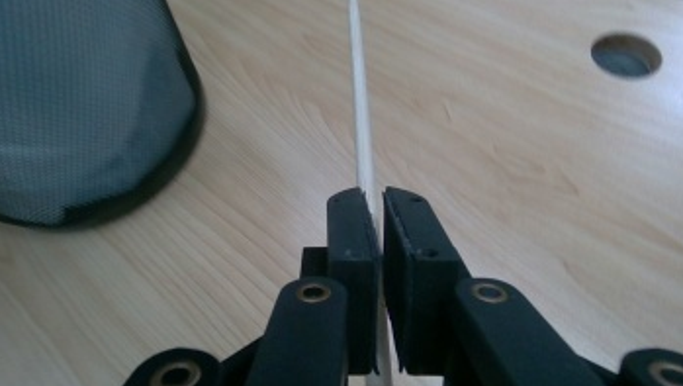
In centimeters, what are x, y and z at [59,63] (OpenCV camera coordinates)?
(-14.3, -6.5, 21.3)

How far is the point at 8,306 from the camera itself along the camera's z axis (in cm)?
27.8

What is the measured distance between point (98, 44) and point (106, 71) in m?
0.02

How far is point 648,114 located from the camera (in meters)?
0.30

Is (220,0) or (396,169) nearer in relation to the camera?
(396,169)

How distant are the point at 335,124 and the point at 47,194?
0.648ft

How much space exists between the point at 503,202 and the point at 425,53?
0.474 feet

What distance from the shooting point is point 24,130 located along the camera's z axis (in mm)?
221

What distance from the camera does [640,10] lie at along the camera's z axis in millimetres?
350

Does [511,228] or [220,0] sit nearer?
[511,228]

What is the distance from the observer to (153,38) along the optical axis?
264 mm

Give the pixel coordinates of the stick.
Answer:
(359, 102)

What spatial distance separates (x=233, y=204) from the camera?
0.30 metres

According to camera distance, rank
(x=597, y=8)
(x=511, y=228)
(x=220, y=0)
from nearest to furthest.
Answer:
(x=511, y=228), (x=597, y=8), (x=220, y=0)

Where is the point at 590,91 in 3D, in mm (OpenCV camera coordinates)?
(183, -75, 315)

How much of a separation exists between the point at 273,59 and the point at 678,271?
322mm

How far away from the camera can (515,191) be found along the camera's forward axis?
11.08 inches

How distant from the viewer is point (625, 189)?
0.900ft
